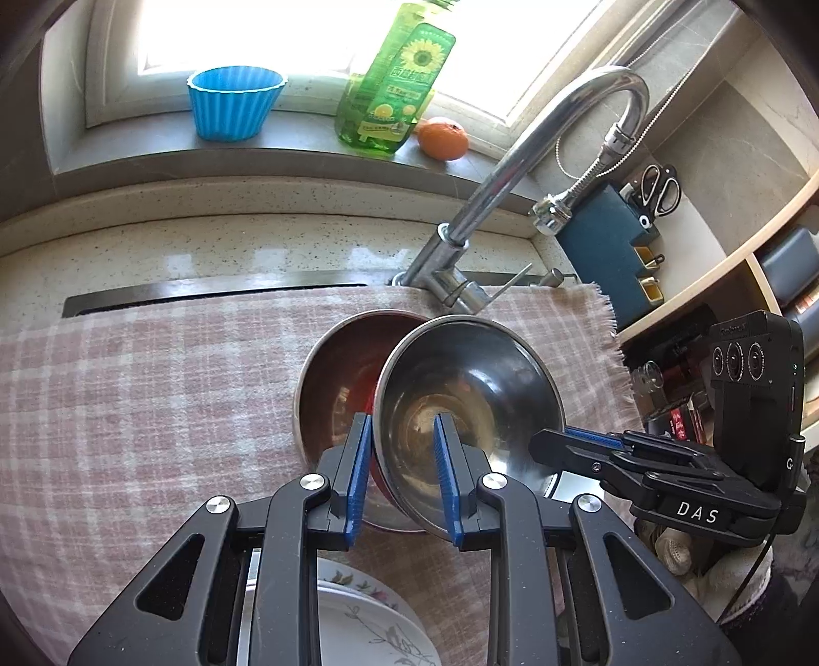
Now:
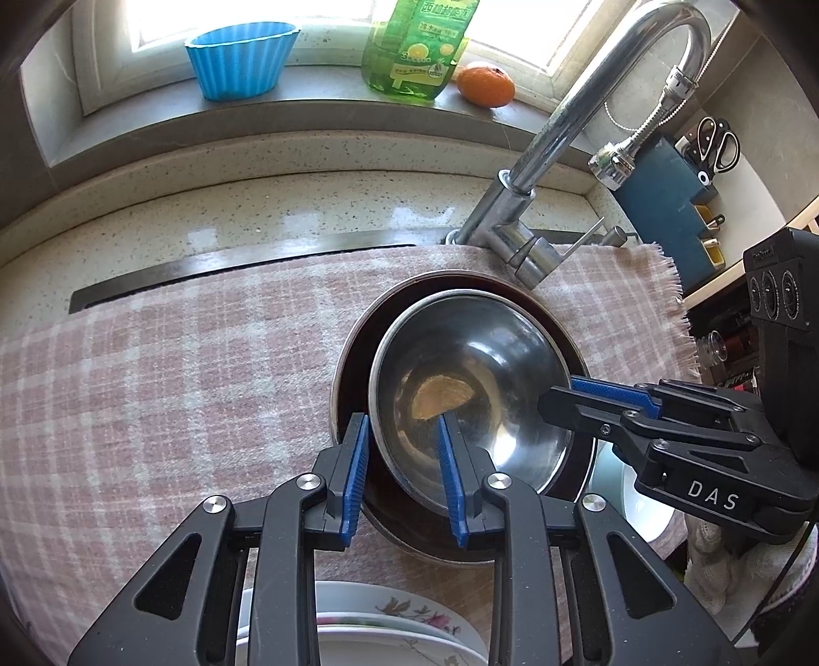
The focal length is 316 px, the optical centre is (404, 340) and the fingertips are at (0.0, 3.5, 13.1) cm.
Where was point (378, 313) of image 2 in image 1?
[331, 340]
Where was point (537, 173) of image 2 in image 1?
[473, 225]
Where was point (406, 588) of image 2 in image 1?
[350, 564]
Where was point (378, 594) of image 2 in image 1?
[324, 567]
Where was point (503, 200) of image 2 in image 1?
[441, 250]
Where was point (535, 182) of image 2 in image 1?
[473, 232]
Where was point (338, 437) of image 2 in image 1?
[301, 438]
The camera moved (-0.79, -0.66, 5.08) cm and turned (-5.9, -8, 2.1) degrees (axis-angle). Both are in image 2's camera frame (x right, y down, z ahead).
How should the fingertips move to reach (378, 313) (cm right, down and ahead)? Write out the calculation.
In image 1: (331, 340)
Lens distortion: small
Without the rotation = (331, 340) rotated by (5.9, 8, -2.1) degrees = (376, 309)
Disparity in y = 309 - 313 = -4 px, too small to triangulate
Depth by eye ≈ 13.6 cm
Right of the camera = (x - centre x) × depth / focal length = (378 - 404) × 13.6 / 316 = -1.1 cm
Down from the camera = (y - centre y) × depth / focal length = (313 - 340) × 13.6 / 316 = -1.2 cm
From the fingertips = (right, down, depth) - fingertips = (-1.1, -1.2, 13.6) - (0.0, 3.5, 13.1) = (-1.1, -4.7, 0.5) cm
If I closed now, would that point be between the fingertips? no
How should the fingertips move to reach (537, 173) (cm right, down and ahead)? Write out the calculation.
In image 1: (473, 225)
Lens distortion: too large to triangulate
Depth by eye ≈ 19.7 cm
Right of the camera ≈ 10.0 cm
Down from the camera ≈ -12.5 cm
From the fingertips = (right, down, depth) - fingertips = (10.0, -12.5, 19.7) - (0.0, 3.5, 13.1) = (10.0, -16.0, 6.6) cm
If I closed now, would that point be between the fingertips? no
